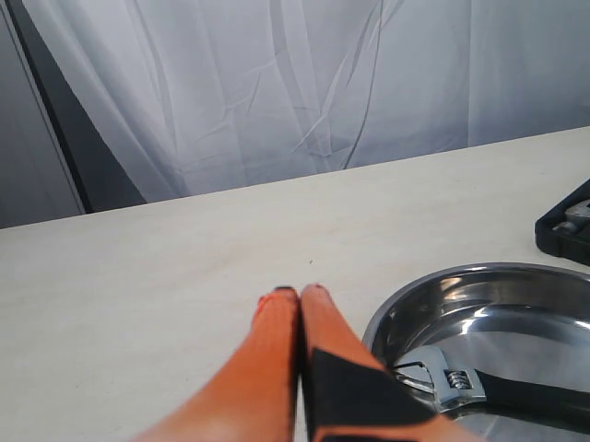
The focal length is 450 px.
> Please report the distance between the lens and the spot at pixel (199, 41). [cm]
70.9 cm
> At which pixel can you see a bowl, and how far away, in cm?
(434, 294), 39.6 cm
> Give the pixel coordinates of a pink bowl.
Not found
